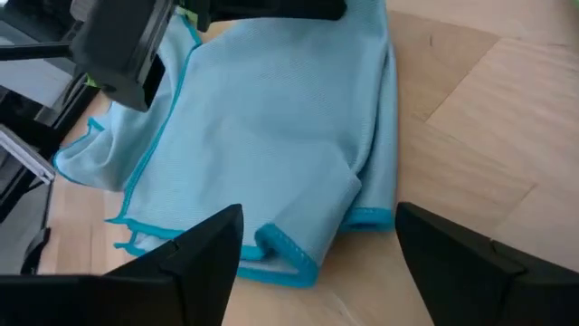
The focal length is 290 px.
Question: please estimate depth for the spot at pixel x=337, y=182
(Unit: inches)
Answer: 5.1 inches

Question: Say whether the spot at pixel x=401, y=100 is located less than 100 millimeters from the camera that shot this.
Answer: no

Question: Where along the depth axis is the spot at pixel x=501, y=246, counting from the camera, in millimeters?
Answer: 70 millimeters

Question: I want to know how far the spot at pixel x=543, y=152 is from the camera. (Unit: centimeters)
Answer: 9.6 centimeters

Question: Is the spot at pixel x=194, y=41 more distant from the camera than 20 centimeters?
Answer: yes

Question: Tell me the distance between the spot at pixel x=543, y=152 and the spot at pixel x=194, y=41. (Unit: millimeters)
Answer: 326 millimeters

